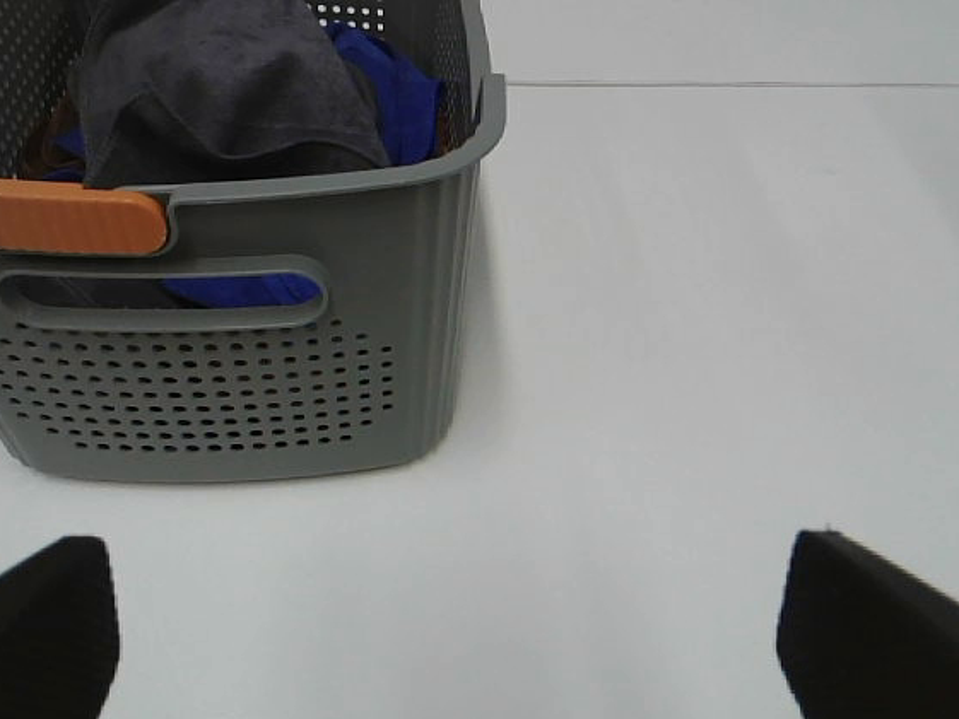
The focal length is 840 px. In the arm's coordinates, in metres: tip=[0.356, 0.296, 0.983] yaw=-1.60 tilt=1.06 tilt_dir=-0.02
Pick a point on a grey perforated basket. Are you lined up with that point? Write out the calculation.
Grey perforated basket: at (233, 366)
Where the gripper would land if lowered straight down: below the image
Offset right in the image ~ -0.087 m
Offset up in the image ~ 0.176 m
Image right, in the arm's axes = (cos(yaw), sin(yaw)) = (cos(-1.60), sin(-1.60)) = (-0.029, -1.000)
Image up, in the arm's axes = (-sin(yaw), cos(yaw)) = (1.000, -0.029)
Move = offset right * image right + offset up * image up = -0.087 * (-0.029, -1.000) + 0.176 * (1.000, -0.029) = (0.179, 0.082) m
Goal = tip + move = (0.356, 0.296) + (0.179, 0.082) = (0.535, 0.378) m
Distance to move = sqrt(0.179**2 + 0.082**2) = 0.197 m
Lined up (within 0.02 m)? 0.197 >= 0.02, so no
